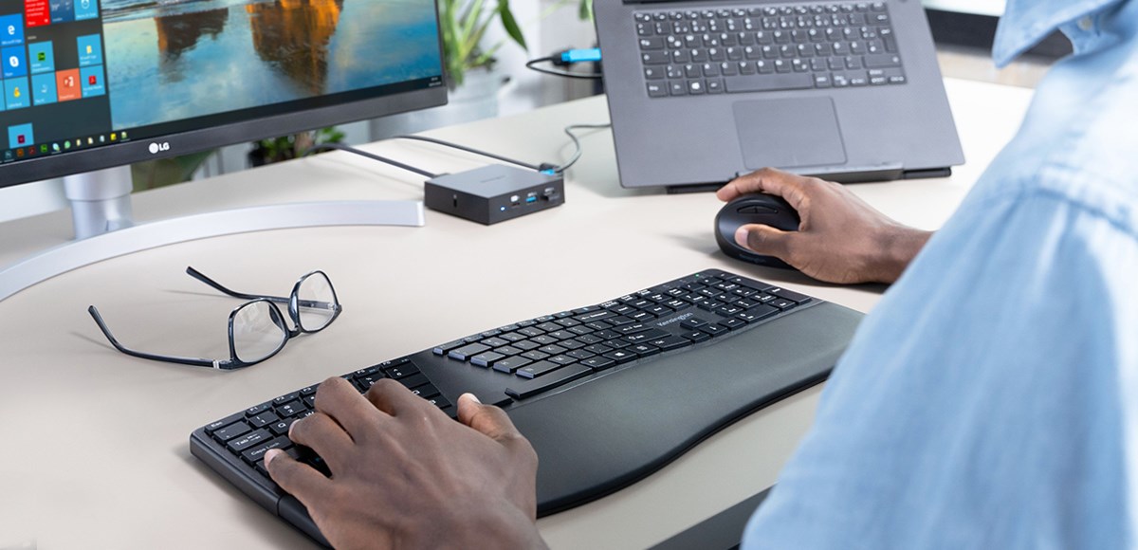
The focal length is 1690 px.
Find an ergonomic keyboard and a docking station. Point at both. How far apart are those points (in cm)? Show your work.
Ergonomic keyboard: pixel (586, 384), depth ≈ 103.1 cm
Docking station: pixel (494, 192), depth ≈ 134.8 cm
Difference in the image plane ≈ 15.0 cm
Depth difference = 134.8 − 103.1 = 31.7 cm
Straight-line distance = √(difference in the image plane² + depth difference²) = √(15.0² + 31.7²) = 35.1 cm
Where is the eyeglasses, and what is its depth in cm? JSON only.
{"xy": [257, 322], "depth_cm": 111.6}
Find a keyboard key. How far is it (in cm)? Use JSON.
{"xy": [546, 381], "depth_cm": 103.0}
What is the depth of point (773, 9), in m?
1.50
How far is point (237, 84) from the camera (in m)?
1.27
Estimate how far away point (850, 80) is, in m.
1.47
